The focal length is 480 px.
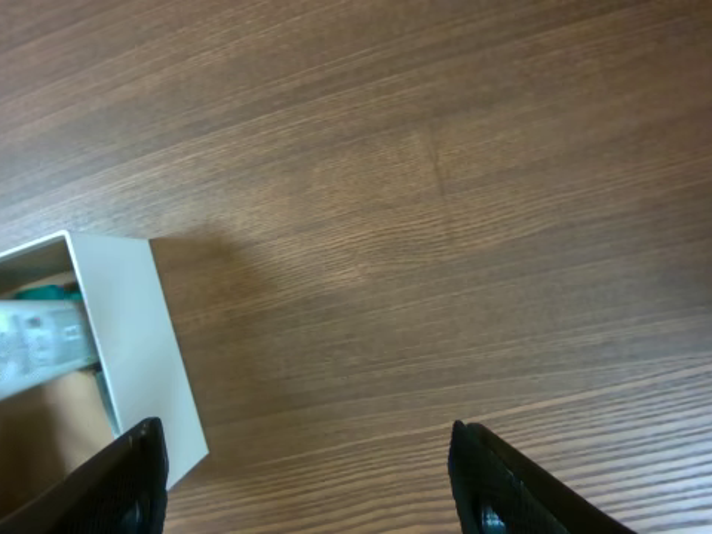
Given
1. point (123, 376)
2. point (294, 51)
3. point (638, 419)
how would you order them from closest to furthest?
1. point (123, 376)
2. point (638, 419)
3. point (294, 51)

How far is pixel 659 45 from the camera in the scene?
354 millimetres

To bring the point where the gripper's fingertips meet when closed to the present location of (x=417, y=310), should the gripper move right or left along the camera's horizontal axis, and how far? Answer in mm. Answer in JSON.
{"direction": "right", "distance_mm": 53}

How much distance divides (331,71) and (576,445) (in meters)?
0.335

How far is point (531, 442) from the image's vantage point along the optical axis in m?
0.361

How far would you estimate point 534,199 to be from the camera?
36.2 cm

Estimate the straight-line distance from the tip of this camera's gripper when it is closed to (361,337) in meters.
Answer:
0.281

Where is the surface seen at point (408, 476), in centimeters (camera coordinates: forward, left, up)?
(37.0, -4.0, -16.0)

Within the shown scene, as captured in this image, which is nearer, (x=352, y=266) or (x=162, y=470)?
(x=162, y=470)

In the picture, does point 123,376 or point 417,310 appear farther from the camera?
point 417,310

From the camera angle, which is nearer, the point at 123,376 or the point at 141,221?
the point at 123,376

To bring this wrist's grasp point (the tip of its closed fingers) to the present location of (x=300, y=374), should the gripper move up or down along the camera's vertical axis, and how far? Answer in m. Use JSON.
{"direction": "down", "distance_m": 0.051}

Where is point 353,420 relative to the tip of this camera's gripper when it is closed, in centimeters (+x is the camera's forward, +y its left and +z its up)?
(28.0, -0.5, -8.5)

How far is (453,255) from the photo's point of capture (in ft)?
1.206

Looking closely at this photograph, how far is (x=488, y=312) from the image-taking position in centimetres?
36.5

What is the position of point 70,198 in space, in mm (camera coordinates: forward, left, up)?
(401, 250, 60)

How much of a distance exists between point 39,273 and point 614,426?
1.503 ft

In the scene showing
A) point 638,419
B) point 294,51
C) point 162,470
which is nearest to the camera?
point 162,470

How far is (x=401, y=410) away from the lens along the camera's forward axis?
0.371 metres

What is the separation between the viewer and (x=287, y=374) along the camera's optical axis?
14.99 inches

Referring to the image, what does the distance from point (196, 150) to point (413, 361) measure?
0.799 ft

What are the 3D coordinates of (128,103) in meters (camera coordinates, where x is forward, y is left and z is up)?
(0.396, 0.195, 0.140)

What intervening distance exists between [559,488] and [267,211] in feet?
1.111

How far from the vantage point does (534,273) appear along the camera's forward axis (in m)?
0.362

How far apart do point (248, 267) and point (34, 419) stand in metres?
0.238

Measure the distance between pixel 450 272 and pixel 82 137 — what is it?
33.2 centimetres

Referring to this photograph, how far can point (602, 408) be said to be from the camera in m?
0.356
